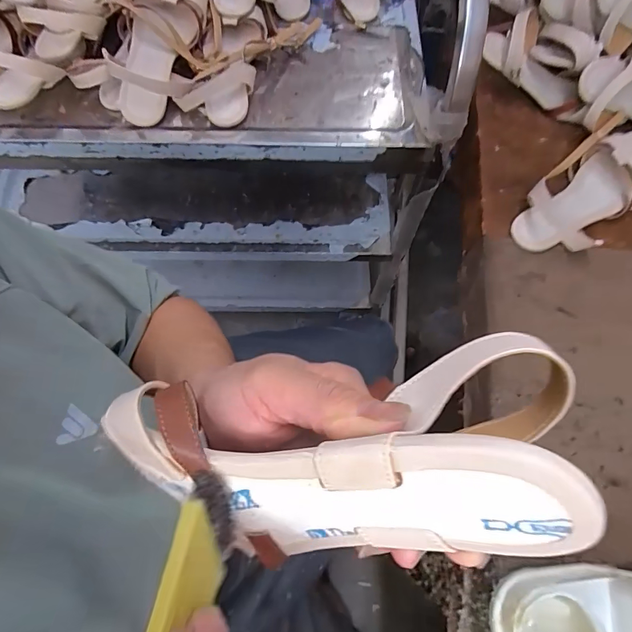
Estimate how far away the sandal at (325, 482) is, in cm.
17.5
